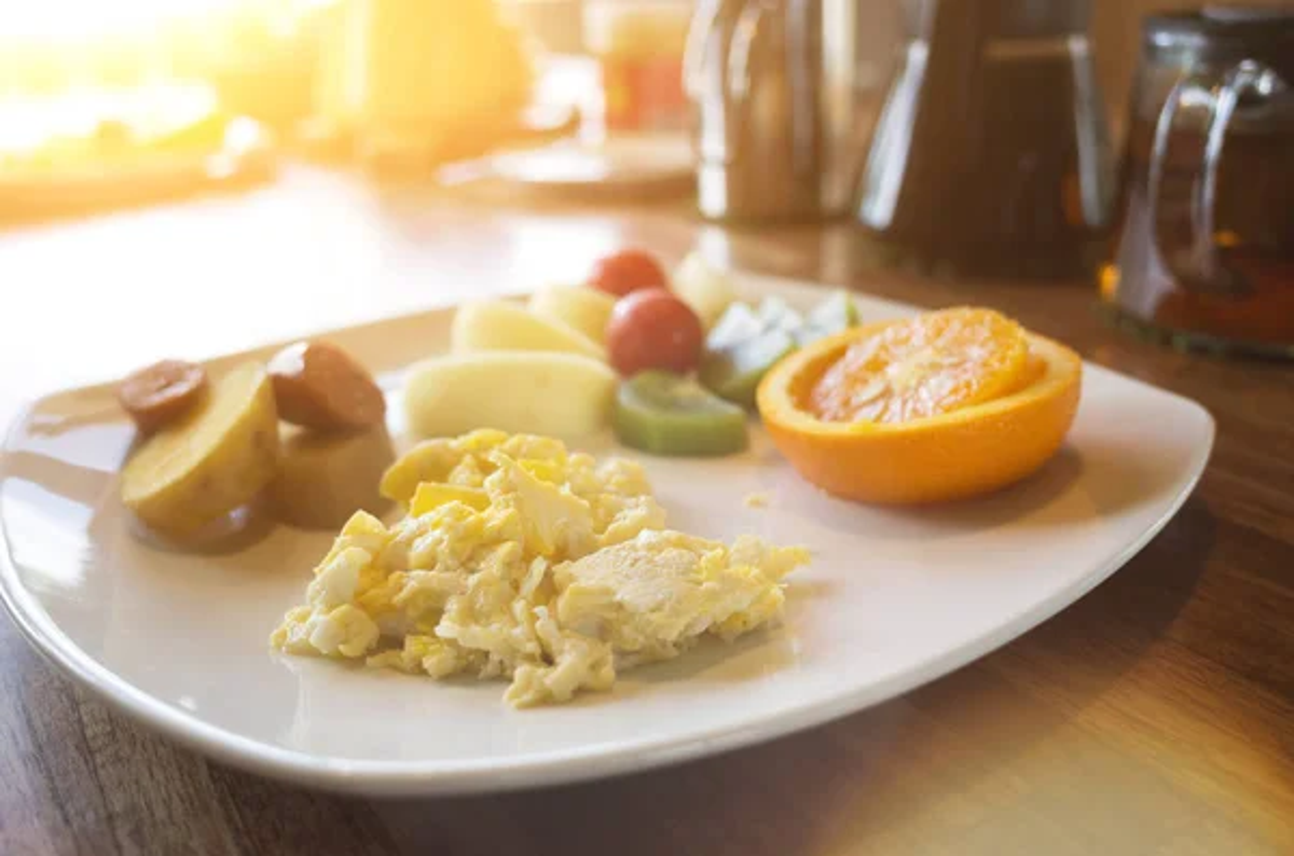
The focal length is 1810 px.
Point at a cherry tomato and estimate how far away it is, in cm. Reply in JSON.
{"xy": [654, 333], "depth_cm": 54.6}
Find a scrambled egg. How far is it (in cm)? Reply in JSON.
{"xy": [527, 574], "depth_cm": 38.6}
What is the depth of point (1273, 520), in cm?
44.8
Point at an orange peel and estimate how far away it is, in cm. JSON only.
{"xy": [930, 438], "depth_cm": 42.6}
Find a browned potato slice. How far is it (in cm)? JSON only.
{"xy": [208, 456], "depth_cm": 43.9}
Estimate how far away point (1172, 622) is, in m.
0.403
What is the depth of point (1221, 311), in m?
0.557
